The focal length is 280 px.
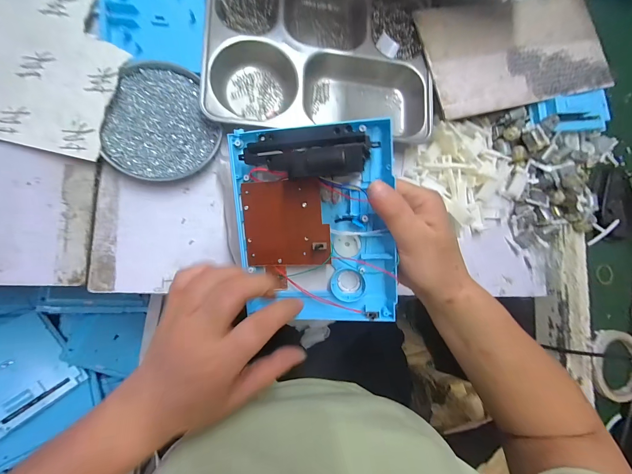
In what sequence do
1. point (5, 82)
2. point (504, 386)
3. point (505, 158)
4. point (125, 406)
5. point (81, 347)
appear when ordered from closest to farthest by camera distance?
point (125, 406), point (504, 386), point (5, 82), point (505, 158), point (81, 347)

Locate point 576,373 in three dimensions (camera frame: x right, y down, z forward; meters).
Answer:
(0.367, 0.192, 0.396)

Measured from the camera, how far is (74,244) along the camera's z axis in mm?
309

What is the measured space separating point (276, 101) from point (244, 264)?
0.228 m

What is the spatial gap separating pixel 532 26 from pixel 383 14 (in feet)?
0.722

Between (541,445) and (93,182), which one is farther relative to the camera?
(93,182)

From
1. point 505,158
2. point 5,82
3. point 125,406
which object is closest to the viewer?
point 125,406

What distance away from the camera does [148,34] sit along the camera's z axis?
0.333 m

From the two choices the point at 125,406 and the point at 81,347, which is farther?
the point at 81,347

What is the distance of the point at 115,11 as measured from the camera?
323 mm

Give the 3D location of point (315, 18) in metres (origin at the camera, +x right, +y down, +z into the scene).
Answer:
(0.000, -0.294, 0.379)

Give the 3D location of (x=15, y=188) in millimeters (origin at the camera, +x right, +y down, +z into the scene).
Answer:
(-323, -53, 303)

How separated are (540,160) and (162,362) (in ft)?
1.684

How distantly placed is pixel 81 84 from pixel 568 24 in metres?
0.656

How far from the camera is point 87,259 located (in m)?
0.311

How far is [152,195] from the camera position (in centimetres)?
33.3

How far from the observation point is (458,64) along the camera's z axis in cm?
37.0

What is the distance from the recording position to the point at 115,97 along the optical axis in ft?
1.045

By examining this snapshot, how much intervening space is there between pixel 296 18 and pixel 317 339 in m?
0.410

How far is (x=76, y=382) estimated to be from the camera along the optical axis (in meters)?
0.503

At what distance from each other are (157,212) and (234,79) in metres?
0.190

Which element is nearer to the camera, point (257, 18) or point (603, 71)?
point (257, 18)

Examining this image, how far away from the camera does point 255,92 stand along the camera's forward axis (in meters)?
0.357
